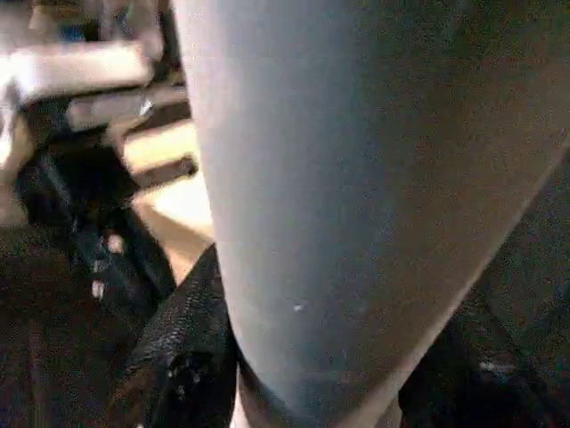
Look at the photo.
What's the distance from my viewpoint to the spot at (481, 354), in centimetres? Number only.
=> 7.0
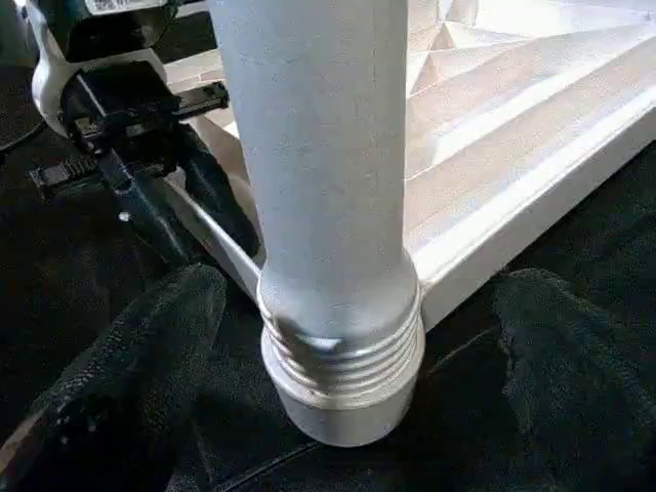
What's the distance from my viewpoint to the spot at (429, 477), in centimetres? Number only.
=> 14.0
